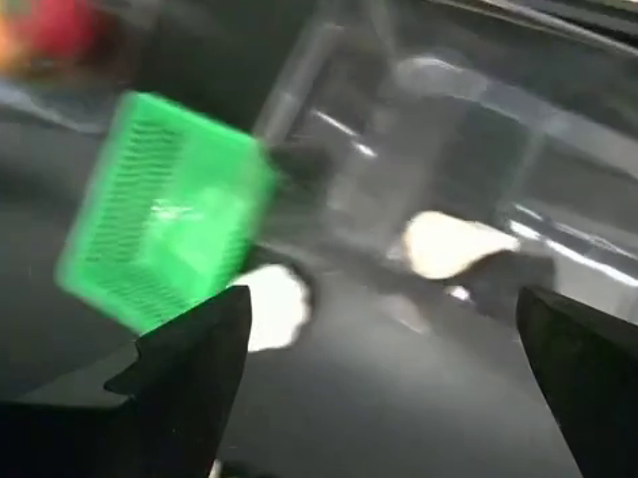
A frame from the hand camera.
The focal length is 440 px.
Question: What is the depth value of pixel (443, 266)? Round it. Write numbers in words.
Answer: twenty-six centimetres

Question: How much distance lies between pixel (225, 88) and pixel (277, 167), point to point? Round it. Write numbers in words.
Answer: eight centimetres

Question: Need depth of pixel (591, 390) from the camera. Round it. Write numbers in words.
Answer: eight centimetres

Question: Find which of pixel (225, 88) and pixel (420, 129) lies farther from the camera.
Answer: pixel (225, 88)

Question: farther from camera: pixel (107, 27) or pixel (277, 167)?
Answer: pixel (107, 27)

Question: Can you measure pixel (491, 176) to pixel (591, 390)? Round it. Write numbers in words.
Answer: twenty-four centimetres

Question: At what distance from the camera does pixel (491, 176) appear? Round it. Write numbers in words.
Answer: twenty-nine centimetres

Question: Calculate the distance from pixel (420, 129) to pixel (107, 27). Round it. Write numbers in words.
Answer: thirty centimetres

